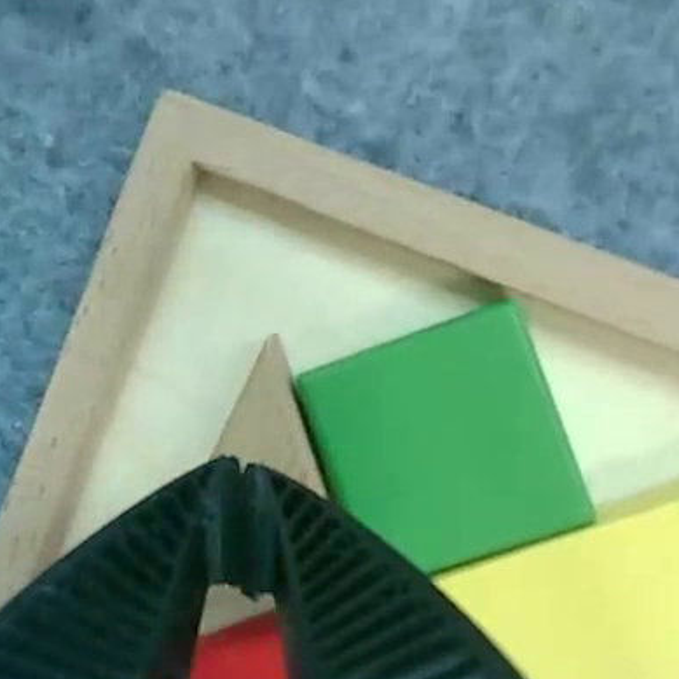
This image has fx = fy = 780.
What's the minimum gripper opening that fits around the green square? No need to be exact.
0.04 m

